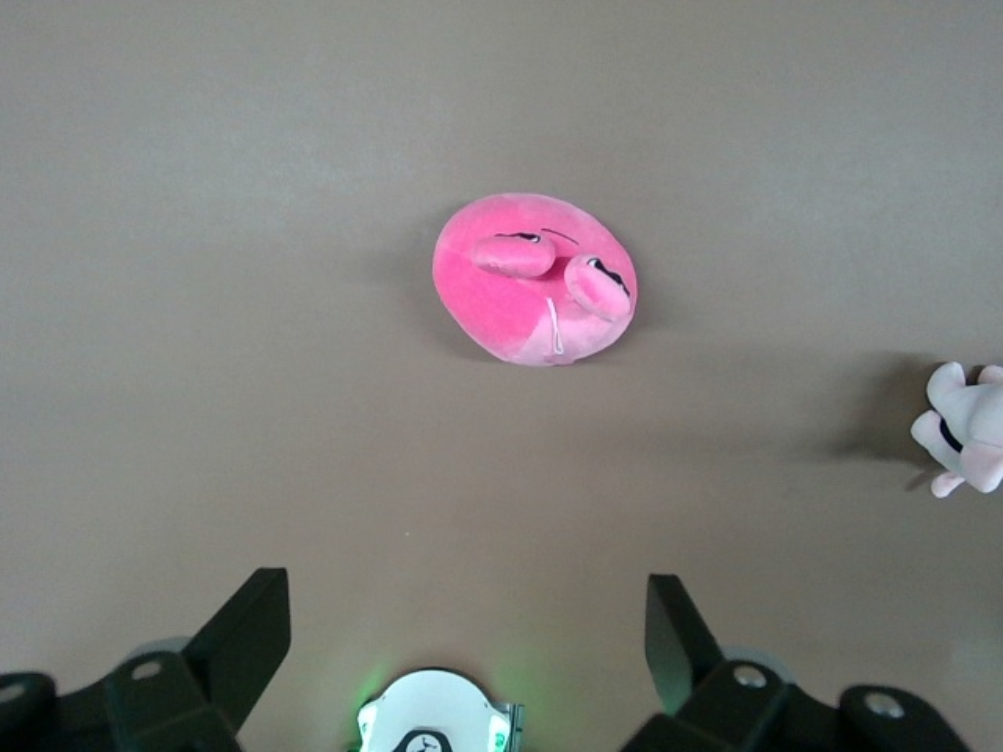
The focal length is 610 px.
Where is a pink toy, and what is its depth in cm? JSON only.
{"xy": [530, 274], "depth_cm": 45.2}
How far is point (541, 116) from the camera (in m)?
0.590
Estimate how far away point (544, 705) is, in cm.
72.6
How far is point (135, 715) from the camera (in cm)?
9.2
